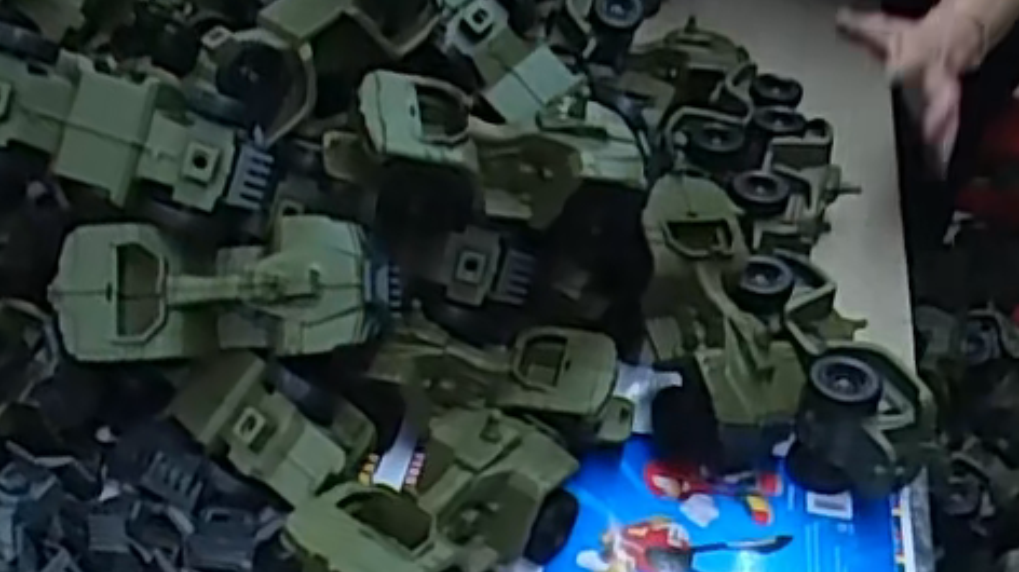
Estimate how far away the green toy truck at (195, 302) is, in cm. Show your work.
Endpoints: (49, 296), (396, 283)
Physical size ≈ 20.3 cm
Size in the image = √((396 - 49)² + (296 - 283)²) = 347 px
Focal length ≈ 1230 px
Depth = focal length × physical size / size in the image = 1230 × 20.3 / 347 = 72.0 cm
